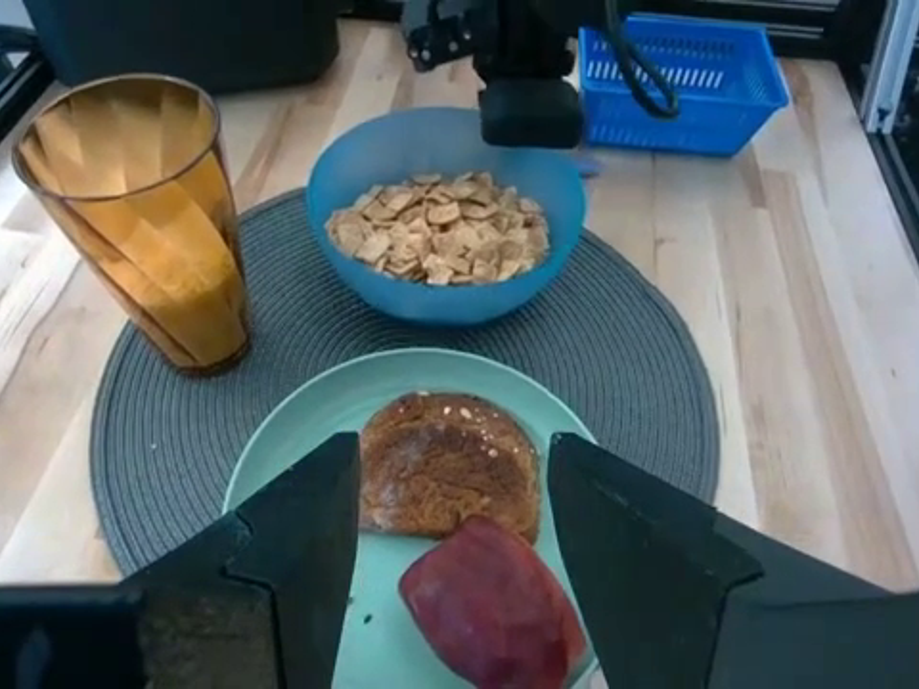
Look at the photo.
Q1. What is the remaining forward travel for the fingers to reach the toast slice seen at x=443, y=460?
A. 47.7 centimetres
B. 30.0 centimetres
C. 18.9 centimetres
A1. C. 18.9 centimetres

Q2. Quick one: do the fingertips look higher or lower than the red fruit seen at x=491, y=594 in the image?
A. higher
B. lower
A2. A. higher

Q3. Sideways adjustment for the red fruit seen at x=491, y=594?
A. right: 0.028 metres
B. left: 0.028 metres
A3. A. right: 0.028 metres

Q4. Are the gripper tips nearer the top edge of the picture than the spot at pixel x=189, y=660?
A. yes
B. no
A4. A. yes

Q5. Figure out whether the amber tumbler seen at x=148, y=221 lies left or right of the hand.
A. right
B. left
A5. B. left

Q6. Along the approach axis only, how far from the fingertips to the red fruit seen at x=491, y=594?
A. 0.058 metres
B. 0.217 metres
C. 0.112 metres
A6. C. 0.112 metres

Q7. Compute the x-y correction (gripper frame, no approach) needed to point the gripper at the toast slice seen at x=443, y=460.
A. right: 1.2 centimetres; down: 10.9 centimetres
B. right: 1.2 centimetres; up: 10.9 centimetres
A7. A. right: 1.2 centimetres; down: 10.9 centimetres

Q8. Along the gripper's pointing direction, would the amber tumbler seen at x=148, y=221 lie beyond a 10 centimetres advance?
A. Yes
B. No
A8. A. Yes

